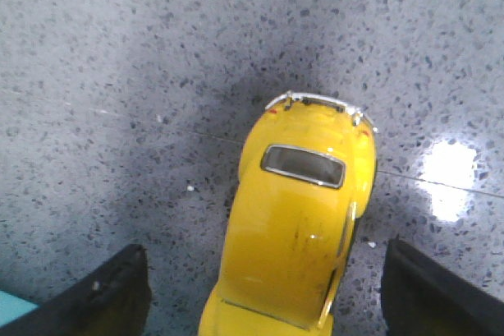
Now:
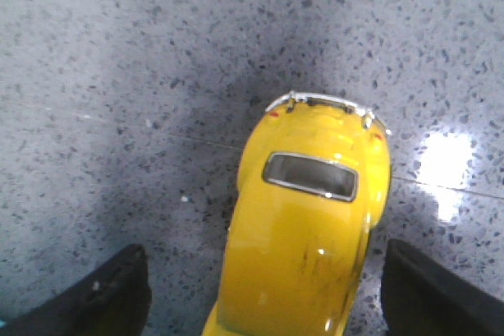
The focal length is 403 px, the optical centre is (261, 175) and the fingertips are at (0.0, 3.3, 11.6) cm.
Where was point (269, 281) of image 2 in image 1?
[264, 260]
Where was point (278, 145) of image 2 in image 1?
[276, 138]
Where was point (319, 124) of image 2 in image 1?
[313, 120]
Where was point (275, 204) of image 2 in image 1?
[271, 191]
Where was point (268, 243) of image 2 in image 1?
[263, 226]
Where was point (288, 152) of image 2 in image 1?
[284, 144]
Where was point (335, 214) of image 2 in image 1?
[324, 200]
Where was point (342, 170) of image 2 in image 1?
[332, 161]
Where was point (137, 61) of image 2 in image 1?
[150, 62]
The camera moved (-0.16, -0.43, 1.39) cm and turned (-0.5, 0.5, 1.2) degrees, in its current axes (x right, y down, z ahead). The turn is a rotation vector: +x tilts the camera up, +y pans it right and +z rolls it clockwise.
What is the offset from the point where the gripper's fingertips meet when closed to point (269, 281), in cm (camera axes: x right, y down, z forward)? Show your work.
Same point in image 1: (264, 260)
Lens distortion: small
Without the rotation = (264, 260) rotated by (0.5, -0.5, -1.2) degrees = (262, 256)
Parallax in y = 256 - 281 = -25 px
Pixels from centre = 256 - 175 = 81 px
Depth = (focal length · move down - pixels from centre · move ahead) / parallax = (403 · (-0.43) - 81 · 1.39) / (-25) = (-173.29 - 112.59) / (-25) = -285.88 / (-25) = 11.4 cm
Right of the camera = (x - centre x) · depth / focal length = (269 - 261) · 11.4 / 403 = 0.2 cm
Down from the camera = (y - centre y) · depth / focal length = (281 - 175) · 11.4 / 403 = 3.0 cm
Offset = (right, down, depth) - fingertips = (0.2, 3.0, 11.4) - (0.0, 3.3, 11.6) = (0.2, -0.3, -0.2) cm
Would closing now pinch that exact spot? yes
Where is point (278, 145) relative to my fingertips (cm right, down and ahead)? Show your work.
Same point in image 1: (276, 138)
Lens distortion: small
Without the rotation = (276, 138) rotated by (0.5, -0.5, -1.2) degrees = (272, 134)
Parallax in y = 134 - 145 = -11 px
Pixels from centre = 134 - 175 = -41 px
Depth = (focal length · move down - pixels from centre · move ahead) / parallax = (403 · (-0.43) - (-41) · 1.39) / (-11) = (-173.29 - (-56.99)) / (-11) = -116.3 / (-11) = 10.6 cm
Right of the camera = (x - centre x) · depth / focal length = (278 - 261) · 10.6 / 403 = 0.4 cm
Down from the camera = (y - centre y) · depth / focal length = (145 - 175) · 10.6 / 403 = -0.8 cm
Offset = (right, down, depth) - fingertips = (0.4, -0.8, 10.6) - (0.0, 3.3, 11.6) = (0.4, -4.1, -1.0) cm
Would closing now pinch that exact spot? no
